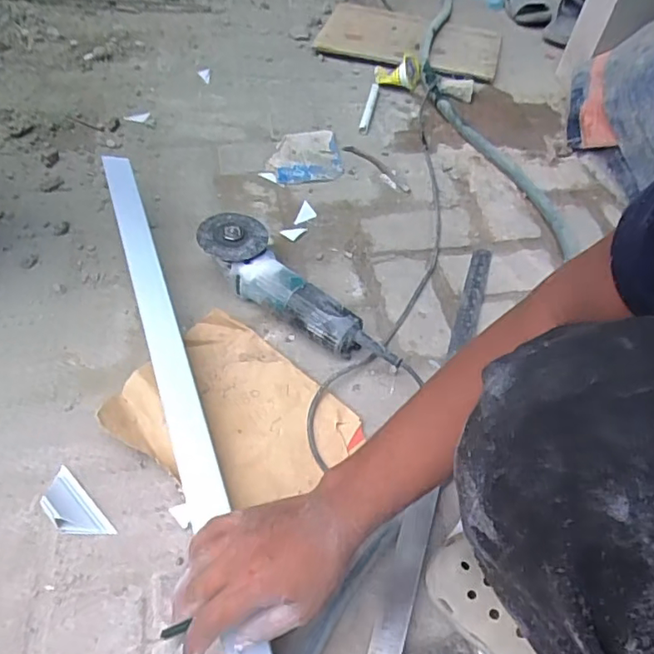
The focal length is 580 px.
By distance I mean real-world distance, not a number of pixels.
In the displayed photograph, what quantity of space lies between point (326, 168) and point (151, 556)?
68.4cm

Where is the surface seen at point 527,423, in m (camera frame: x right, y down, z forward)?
(0.080, 0.038, 0.228)

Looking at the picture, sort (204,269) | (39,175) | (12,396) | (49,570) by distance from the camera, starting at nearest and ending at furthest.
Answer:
1. (49,570)
2. (12,396)
3. (204,269)
4. (39,175)

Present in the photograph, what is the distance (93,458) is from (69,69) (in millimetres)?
906

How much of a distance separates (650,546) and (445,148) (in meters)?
0.973

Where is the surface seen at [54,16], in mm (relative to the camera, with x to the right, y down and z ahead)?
(-619, -706, 1307)

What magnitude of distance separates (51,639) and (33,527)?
0.387 ft

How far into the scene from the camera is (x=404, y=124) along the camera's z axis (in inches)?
44.34

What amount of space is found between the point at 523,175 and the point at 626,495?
0.949 m

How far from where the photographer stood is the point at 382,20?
136.9 centimetres

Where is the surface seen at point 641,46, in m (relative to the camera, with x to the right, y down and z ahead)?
(0.556, -0.497, 1.019)

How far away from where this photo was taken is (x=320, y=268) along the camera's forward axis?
866 millimetres

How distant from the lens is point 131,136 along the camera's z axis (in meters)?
1.057

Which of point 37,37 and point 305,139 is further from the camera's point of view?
point 37,37

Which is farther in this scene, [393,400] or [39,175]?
[39,175]

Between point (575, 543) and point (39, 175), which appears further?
point (39, 175)

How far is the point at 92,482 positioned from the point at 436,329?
1.583 feet

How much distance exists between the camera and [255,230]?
31.42 inches

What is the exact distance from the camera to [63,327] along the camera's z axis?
2.568ft

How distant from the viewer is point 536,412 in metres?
0.227

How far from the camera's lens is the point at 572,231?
0.949 meters

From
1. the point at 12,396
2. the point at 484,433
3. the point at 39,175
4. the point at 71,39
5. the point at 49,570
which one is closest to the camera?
the point at 484,433

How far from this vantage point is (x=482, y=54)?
1.316 metres
